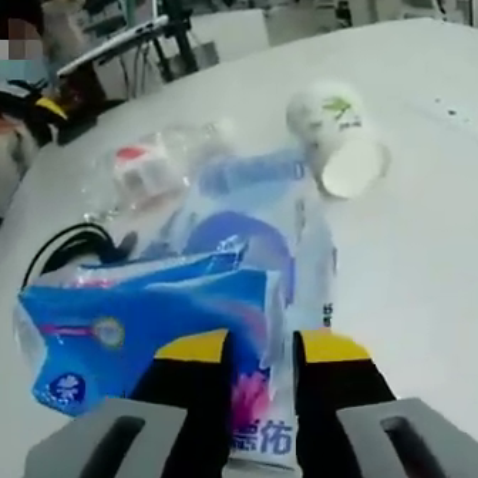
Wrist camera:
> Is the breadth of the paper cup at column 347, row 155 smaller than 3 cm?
No
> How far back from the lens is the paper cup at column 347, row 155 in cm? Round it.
19
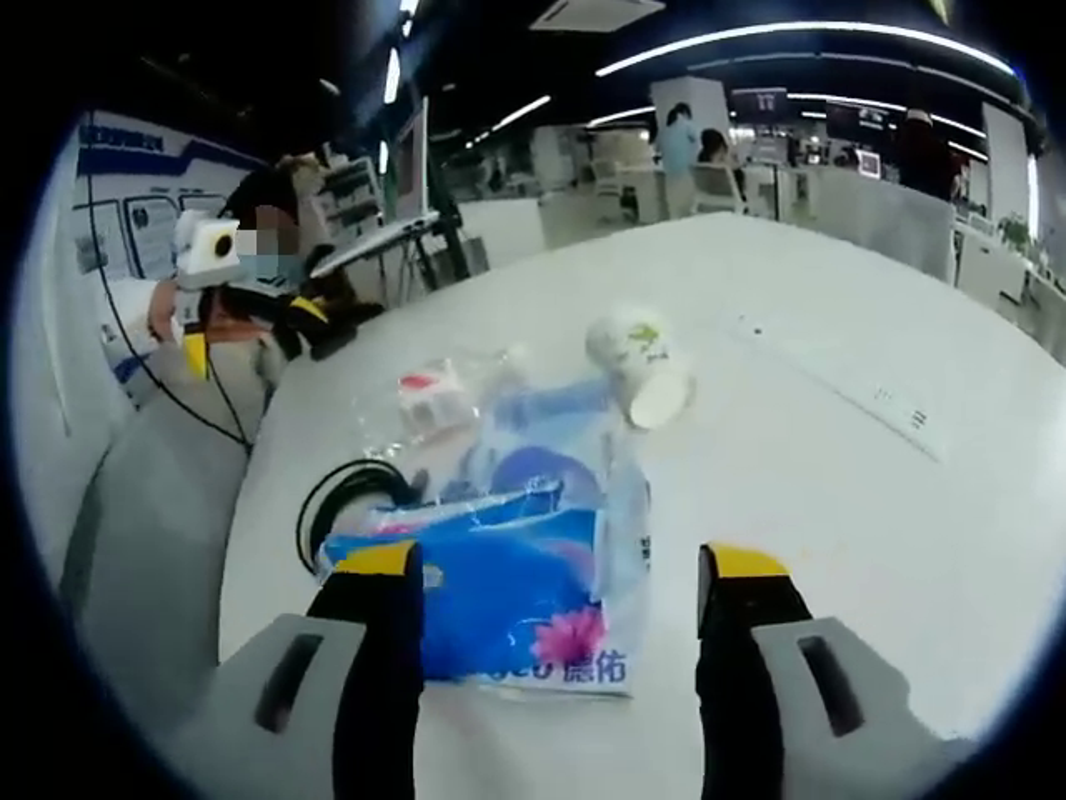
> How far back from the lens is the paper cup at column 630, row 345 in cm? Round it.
24
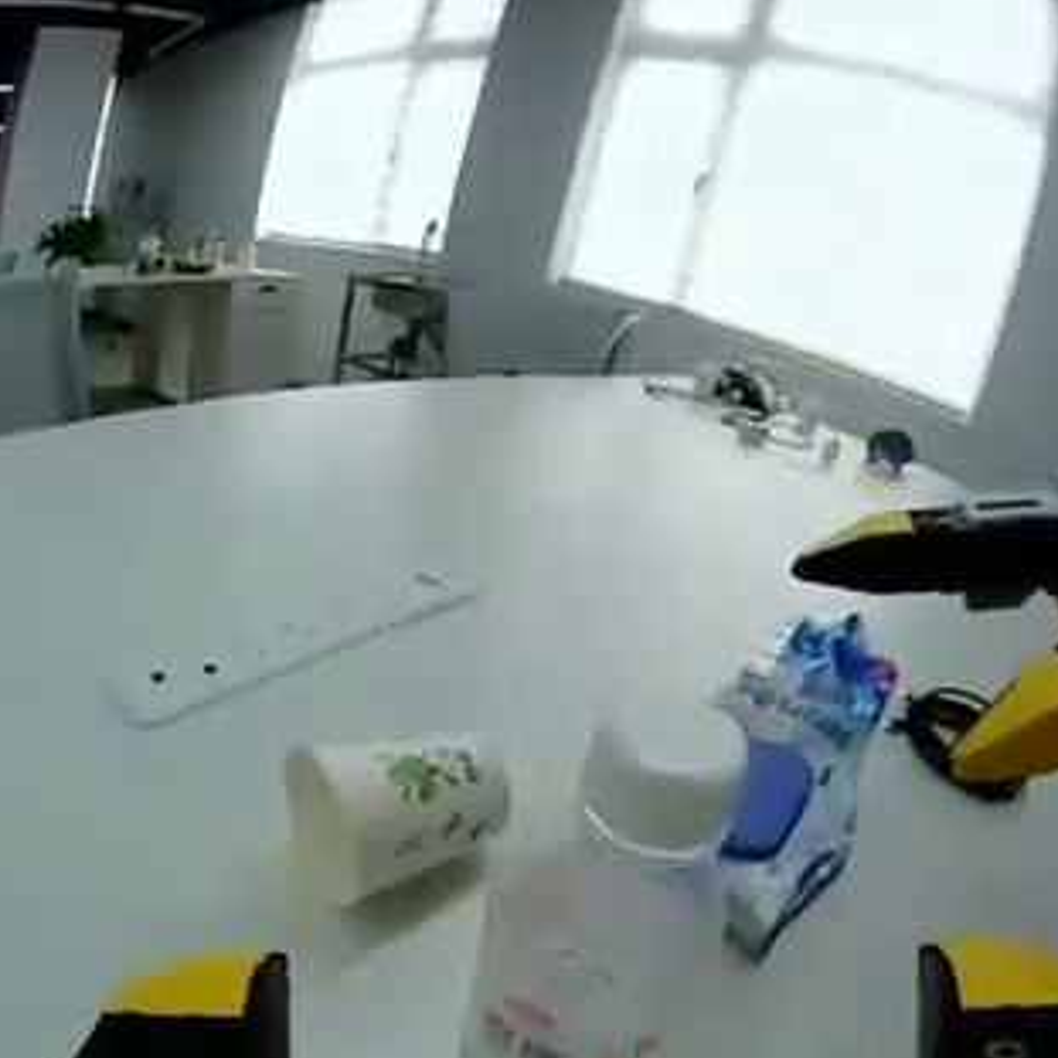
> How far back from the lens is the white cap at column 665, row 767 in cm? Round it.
13
